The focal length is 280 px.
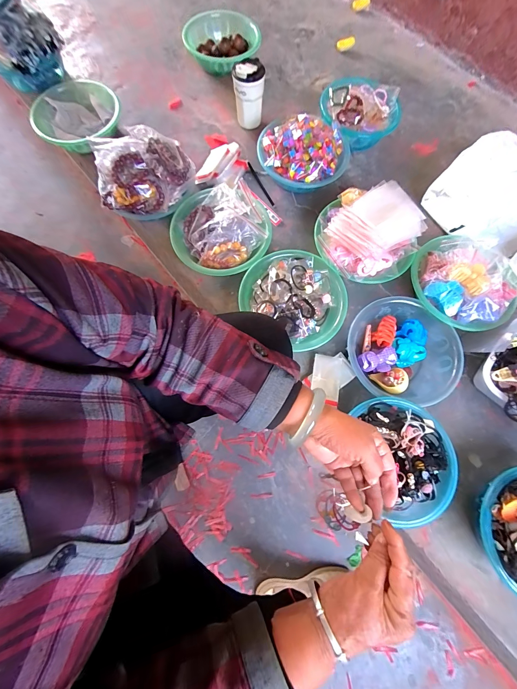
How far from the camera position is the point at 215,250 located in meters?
0.665

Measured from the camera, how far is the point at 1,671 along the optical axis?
172 millimetres

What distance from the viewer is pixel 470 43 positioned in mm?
884

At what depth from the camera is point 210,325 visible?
324mm

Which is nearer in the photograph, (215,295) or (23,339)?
(23,339)

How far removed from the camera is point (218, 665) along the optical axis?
25.4cm

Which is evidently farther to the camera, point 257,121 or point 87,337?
point 257,121

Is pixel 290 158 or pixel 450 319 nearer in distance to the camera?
pixel 450 319

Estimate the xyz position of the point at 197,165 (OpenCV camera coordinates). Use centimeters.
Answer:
(-18.2, -53.5, 84.6)

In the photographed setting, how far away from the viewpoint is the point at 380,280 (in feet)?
2.097

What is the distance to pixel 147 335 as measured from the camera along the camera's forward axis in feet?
0.950

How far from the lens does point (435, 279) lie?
0.634m

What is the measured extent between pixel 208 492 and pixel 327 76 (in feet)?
4.419

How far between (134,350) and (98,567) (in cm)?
17.9

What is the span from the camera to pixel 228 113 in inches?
34.51

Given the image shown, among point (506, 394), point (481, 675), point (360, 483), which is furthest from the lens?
point (481, 675)

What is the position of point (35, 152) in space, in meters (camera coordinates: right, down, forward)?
(-0.861, -0.741, 1.088)

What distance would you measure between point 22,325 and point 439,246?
800 millimetres

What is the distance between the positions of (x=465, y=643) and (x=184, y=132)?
154.0 centimetres

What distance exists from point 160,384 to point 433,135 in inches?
42.84

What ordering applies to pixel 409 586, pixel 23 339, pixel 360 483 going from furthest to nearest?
pixel 360 483
pixel 409 586
pixel 23 339

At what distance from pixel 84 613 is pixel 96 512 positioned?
0.272 ft

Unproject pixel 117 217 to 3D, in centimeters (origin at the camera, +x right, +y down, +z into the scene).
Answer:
(-50.1, -45.2, 100.5)
